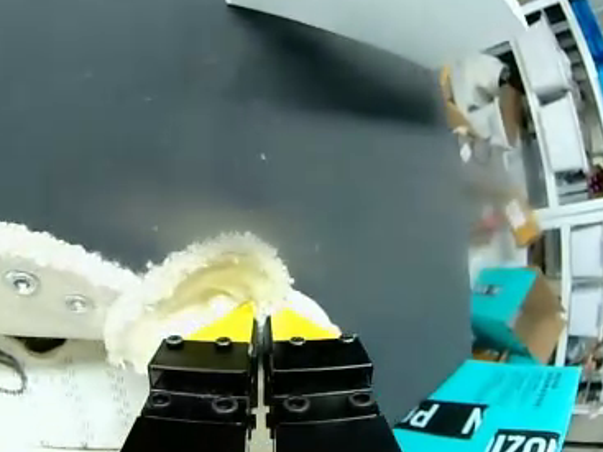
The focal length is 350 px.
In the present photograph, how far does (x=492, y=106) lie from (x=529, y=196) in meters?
0.607

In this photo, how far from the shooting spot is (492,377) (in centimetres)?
32.4

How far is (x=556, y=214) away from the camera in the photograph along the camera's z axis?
1.553 m

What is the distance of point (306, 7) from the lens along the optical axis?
225 millimetres

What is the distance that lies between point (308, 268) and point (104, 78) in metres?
0.172

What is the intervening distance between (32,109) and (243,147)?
12.6cm

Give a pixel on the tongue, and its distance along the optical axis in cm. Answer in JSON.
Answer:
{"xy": [206, 275], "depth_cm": 11.2}

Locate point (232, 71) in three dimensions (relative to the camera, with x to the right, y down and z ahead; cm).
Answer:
(-4.3, -9.9, 20.4)

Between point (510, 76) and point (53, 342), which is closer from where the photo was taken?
point (53, 342)

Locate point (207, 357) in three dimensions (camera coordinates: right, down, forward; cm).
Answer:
(-2.4, 3.6, 8.6)

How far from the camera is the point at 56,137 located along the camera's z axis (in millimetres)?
136

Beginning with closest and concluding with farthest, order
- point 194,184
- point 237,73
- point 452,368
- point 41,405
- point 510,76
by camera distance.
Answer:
1. point 41,405
2. point 194,184
3. point 237,73
4. point 452,368
5. point 510,76

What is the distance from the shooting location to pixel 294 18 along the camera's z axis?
240 millimetres

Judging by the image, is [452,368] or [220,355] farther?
[452,368]

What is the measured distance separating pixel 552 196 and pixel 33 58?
2127mm

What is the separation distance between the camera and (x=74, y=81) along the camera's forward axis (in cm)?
14.1

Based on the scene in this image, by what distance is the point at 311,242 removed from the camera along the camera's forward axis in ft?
0.773

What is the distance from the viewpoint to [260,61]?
0.717ft
